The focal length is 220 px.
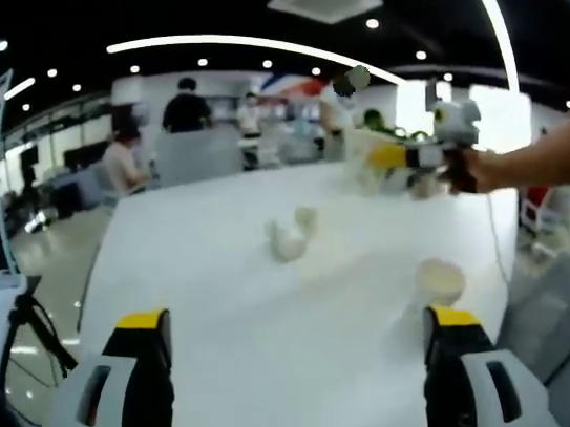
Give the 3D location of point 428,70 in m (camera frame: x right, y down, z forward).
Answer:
(3.370, -3.411, 3.686)

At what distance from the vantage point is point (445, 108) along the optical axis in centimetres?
23.7

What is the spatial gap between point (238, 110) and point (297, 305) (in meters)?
5.041

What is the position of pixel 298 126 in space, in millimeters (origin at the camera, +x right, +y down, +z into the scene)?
(297, -1944, 4747)

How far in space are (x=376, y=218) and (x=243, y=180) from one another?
63.8 cm

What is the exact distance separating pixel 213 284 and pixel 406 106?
6.494 m

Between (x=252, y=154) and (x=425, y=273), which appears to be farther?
(x=252, y=154)

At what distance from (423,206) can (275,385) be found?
762 millimetres

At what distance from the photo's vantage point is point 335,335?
0.879 feet

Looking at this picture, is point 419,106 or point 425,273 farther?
point 419,106

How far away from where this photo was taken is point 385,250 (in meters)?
0.461

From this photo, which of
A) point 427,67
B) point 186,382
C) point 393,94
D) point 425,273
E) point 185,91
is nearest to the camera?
point 186,382

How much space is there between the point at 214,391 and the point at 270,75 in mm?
6017

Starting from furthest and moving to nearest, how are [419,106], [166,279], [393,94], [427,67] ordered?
[393,94] > [419,106] > [427,67] > [166,279]

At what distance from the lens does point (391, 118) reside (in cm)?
538.3

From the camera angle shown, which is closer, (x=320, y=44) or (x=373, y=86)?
(x=320, y=44)

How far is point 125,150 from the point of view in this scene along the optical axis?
5.291 ft

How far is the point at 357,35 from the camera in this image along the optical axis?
3083 mm

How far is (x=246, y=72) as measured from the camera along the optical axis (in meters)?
4.614

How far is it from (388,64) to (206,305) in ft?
20.148

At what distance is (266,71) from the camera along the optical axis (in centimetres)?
482.8

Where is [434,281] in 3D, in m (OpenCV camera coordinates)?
(0.187, 0.086, 0.228)

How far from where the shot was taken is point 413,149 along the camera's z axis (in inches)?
9.86
